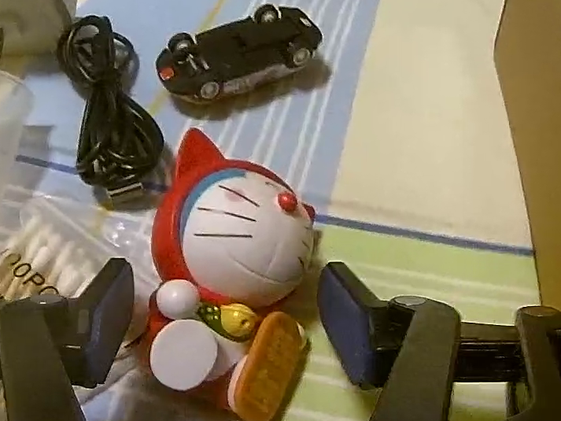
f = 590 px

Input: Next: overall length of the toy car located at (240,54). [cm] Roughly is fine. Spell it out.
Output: Seven centimetres.
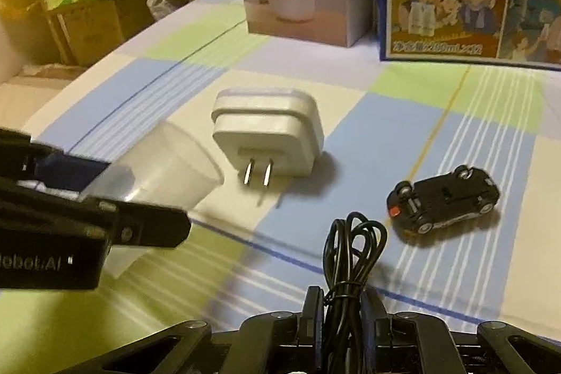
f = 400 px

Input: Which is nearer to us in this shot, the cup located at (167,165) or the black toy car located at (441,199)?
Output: The cup.
